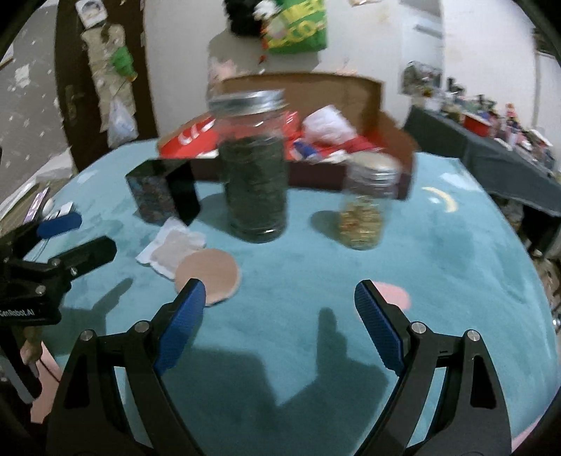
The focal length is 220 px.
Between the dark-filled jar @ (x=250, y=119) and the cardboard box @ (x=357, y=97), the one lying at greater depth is the cardboard box.
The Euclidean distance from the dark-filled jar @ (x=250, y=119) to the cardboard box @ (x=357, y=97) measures 36.8 cm.
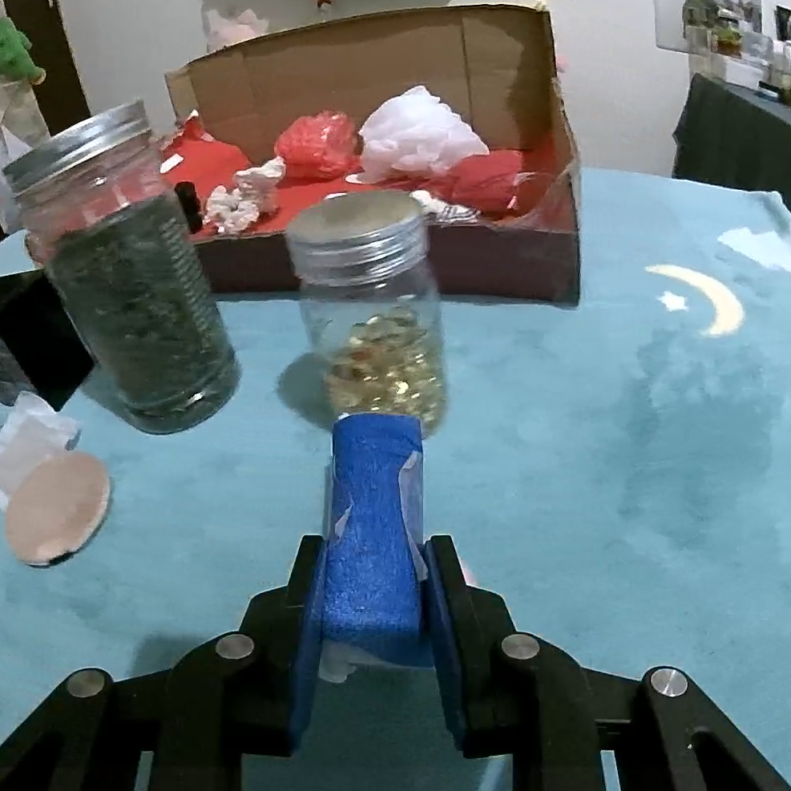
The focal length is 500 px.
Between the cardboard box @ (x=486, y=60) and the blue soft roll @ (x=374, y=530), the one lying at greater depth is the cardboard box.
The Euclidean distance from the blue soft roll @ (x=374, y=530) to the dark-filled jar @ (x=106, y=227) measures 12.6 cm.
